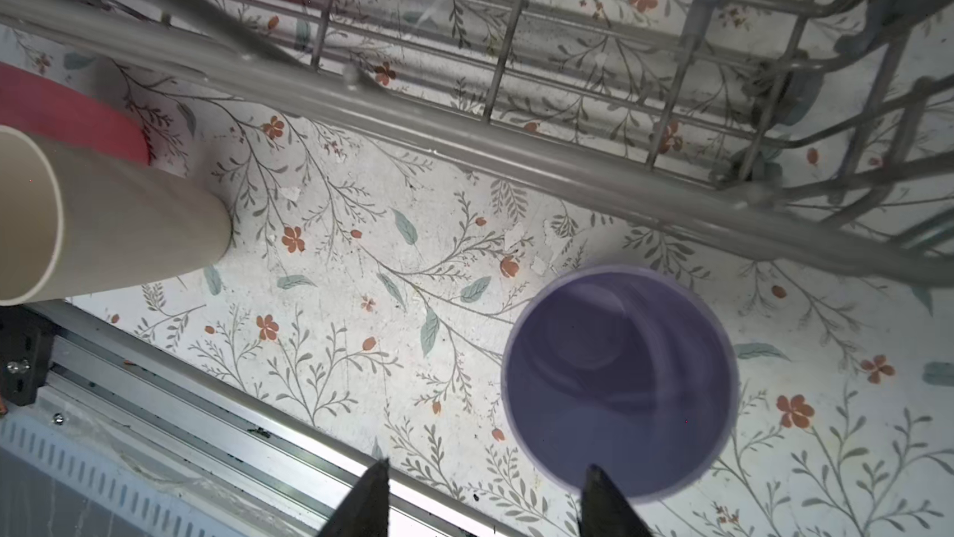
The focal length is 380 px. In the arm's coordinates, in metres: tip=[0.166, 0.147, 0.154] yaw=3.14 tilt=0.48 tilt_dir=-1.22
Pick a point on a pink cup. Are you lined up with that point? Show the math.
Pink cup: at (65, 111)
Where the gripper would land: (510, 421)
Error right in the image ~ -0.281 m
Error up in the image ~ 0.139 m
Image right, in the arm's axes = (cos(yaw), sin(yaw)) = (cos(3.14), sin(3.14)) = (-1.000, 0.002)
Image up, in the arm's axes = (-sin(yaw), cos(yaw)) = (-0.002, -1.000)
Move = error right * image right + error up * image up = -0.281 * (-1.000, 0.002) + 0.139 * (-0.002, -1.000) = (0.281, -0.140) m
Goal = tip + move = (0.166, 0.147) + (0.281, -0.140) = (0.447, 0.007) m
Length of the move = sqrt(0.281**2 + (-0.140)**2) = 0.314 m
Lined up (within 0.02 m)? 0.314 >= 0.02, so no
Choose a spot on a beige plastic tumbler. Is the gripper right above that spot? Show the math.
Beige plastic tumbler: at (84, 221)
Where the gripper would land: (510, 421)
Error right in the image ~ -0.203 m
Error up in the image ~ 0.071 m
Image right, in the arm's axes = (cos(yaw), sin(yaw)) = (cos(3.14), sin(3.14)) = (-1.000, 0.002)
Image up, in the arm's axes = (-sin(yaw), cos(yaw)) = (-0.002, -1.000)
Move = error right * image right + error up * image up = -0.203 * (-1.000, 0.002) + 0.071 * (-0.002, -1.000) = (0.203, -0.071) m
Goal = tip + move = (0.166, 0.147) + (0.203, -0.071) = (0.369, 0.076) m
Length of the move = sqrt(0.203**2 + (-0.071)**2) = 0.215 m
Lined up (within 0.02 m)? 0.215 >= 0.02, so no
